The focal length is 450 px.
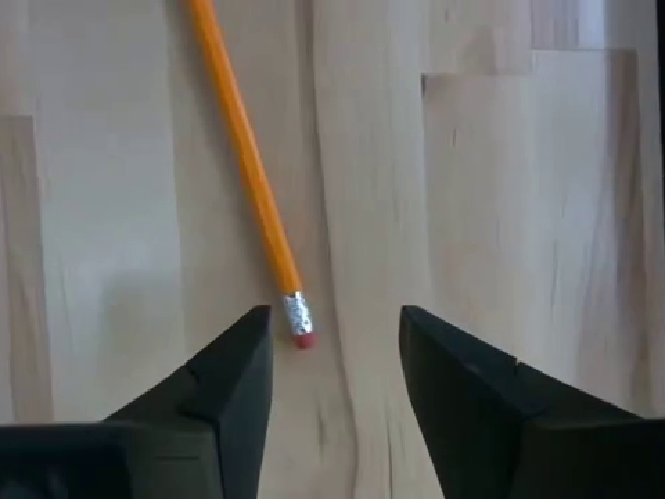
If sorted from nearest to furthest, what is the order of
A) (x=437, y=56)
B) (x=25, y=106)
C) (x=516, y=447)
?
(x=516, y=447) → (x=25, y=106) → (x=437, y=56)

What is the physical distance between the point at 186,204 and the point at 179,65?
0.154 ft

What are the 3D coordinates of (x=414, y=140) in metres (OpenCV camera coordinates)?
(0.029, -0.039, 0.165)

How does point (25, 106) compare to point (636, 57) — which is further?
point (636, 57)

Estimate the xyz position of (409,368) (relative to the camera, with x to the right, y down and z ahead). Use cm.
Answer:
(1.7, 2.6, 10.0)

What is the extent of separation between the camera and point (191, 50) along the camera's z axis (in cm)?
15.0

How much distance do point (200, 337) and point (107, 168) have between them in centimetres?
6.5

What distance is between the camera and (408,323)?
10.1 centimetres

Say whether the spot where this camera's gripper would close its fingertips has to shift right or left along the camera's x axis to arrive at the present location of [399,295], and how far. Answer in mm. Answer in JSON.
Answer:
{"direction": "right", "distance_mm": 20}

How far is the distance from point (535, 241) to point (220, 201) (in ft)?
0.38

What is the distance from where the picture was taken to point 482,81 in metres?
0.17

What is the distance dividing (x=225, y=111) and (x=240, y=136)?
0.033ft

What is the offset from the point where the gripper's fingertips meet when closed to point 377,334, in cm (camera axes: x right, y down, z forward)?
(1.2, 1.3, 5.4)

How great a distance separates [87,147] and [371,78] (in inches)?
3.94

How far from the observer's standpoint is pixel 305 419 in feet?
0.52

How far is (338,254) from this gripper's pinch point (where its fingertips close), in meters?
0.05

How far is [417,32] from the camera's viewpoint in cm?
16.4

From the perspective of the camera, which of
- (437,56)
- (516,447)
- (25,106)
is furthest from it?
(437,56)

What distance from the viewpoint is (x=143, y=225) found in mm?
148

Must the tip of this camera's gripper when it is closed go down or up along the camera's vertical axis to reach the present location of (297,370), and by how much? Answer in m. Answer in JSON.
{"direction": "down", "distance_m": 0.025}

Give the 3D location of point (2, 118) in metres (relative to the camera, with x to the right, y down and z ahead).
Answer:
(-0.107, -0.043, 0.139)

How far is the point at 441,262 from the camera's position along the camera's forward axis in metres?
0.17

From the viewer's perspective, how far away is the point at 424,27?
0.540ft

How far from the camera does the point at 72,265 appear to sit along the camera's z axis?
0.471 ft

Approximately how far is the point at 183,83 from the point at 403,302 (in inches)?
4.25

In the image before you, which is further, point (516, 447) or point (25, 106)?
point (25, 106)
